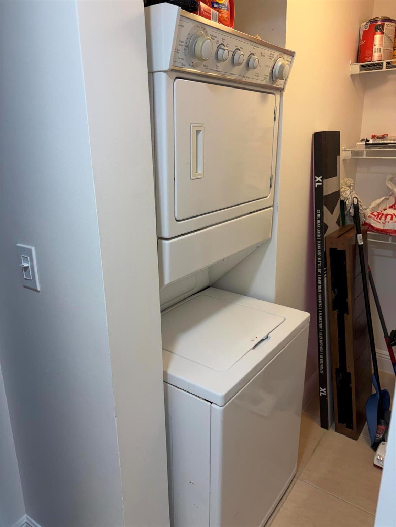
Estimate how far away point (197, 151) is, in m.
1.056
